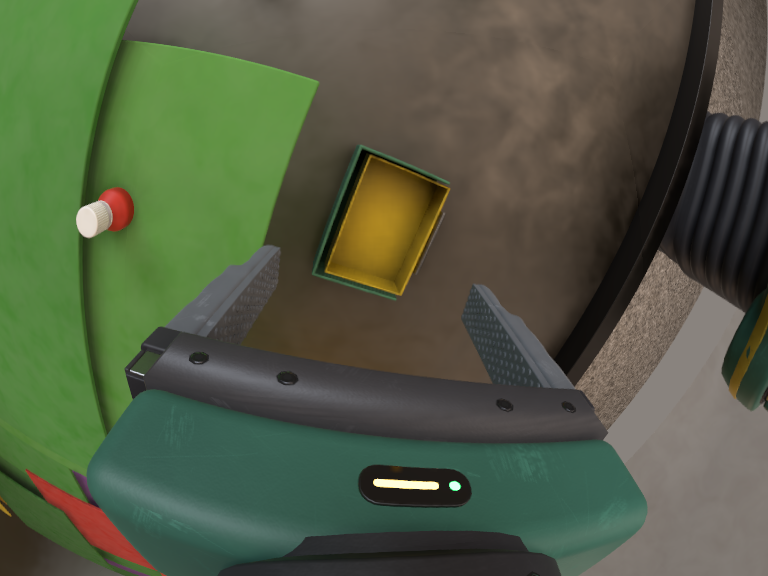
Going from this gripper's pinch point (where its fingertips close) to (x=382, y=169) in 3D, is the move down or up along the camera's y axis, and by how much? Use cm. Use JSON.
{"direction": "up", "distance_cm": 11.4}

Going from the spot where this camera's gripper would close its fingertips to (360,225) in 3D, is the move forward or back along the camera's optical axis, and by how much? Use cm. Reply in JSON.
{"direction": "forward", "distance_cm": 14.5}

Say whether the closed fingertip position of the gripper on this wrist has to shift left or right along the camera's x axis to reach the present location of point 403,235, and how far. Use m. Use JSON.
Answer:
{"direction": "right", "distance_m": 0.025}

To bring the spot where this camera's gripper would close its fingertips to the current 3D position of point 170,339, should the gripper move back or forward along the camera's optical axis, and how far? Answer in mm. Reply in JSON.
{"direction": "back", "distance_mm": 106}

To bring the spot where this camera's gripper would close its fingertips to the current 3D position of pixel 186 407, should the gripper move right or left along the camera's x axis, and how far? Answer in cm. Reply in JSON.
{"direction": "left", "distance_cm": 3.1}

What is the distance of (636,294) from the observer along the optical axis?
1.55m

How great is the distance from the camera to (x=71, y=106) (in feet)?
0.48

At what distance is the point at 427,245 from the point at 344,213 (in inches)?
3.50

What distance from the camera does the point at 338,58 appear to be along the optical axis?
0.26m

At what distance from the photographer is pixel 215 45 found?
23.2cm

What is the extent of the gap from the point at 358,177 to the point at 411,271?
106 mm

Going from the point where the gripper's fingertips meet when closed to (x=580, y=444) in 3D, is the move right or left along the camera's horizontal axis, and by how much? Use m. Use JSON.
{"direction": "right", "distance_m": 0.050}

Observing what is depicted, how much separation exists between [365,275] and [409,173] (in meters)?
0.12

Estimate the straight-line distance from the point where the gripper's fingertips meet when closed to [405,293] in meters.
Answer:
0.20

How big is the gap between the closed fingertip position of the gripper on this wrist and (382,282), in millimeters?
163

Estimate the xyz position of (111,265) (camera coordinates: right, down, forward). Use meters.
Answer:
(-0.246, -0.020, 0.227)

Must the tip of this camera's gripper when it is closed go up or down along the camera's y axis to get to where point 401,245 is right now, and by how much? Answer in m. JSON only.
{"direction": "up", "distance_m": 0.043}

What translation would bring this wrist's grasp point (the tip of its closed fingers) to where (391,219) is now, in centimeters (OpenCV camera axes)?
(1.3, -6.8, 14.7)

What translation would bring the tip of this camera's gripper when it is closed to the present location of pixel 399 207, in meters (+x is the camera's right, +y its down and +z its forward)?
(0.021, -0.080, 0.143)

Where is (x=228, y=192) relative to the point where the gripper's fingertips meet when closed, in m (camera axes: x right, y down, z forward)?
(-0.112, -0.070, 0.037)
